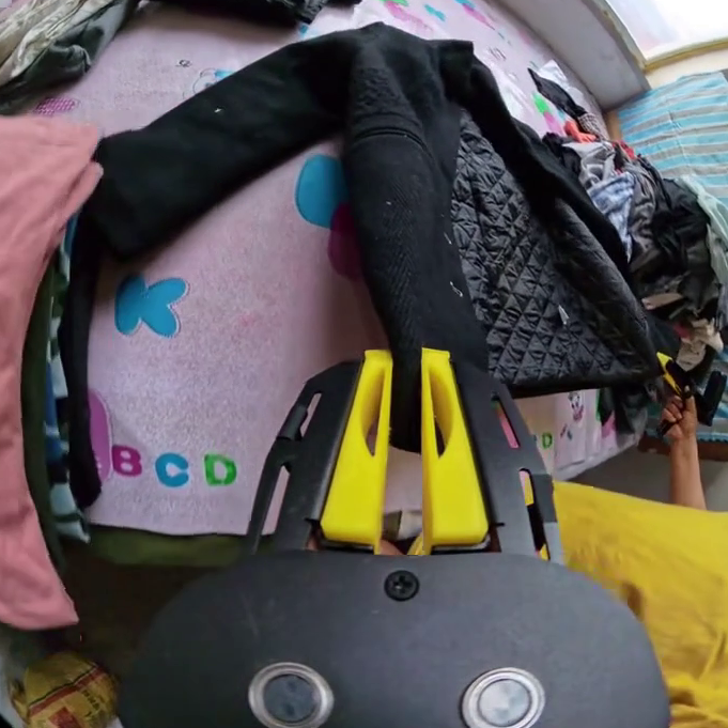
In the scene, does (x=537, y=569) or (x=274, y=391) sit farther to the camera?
(x=274, y=391)

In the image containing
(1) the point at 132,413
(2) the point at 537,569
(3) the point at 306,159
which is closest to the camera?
(2) the point at 537,569

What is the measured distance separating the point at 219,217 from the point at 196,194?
0.143ft

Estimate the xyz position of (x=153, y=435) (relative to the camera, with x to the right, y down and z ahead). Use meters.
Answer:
(-0.243, 0.082, 0.294)

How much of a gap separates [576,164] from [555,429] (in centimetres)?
81.9

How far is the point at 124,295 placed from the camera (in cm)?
28.1

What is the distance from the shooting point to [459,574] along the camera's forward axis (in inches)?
1.88

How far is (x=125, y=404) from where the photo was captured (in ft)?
0.921

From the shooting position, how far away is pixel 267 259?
359mm

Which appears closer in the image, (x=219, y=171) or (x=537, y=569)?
(x=537, y=569)

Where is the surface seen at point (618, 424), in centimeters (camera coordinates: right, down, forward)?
(96.9, 24.3, 87.7)

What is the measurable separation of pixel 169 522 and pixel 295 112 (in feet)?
1.852

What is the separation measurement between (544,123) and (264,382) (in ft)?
4.056

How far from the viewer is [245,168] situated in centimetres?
33.1

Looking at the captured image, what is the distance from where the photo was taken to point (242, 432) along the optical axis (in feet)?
1.118

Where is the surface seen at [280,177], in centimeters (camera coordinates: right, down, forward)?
(-12.1, -25.6, 36.3)

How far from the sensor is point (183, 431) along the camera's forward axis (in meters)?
0.312

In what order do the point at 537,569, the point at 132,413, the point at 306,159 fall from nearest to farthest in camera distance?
the point at 537,569 < the point at 132,413 < the point at 306,159

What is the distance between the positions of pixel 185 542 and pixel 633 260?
3.914ft

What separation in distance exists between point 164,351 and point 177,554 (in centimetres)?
25.4

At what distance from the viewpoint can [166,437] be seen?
0.301 metres

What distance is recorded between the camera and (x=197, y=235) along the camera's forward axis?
1.048 ft

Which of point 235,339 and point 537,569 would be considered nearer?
point 537,569
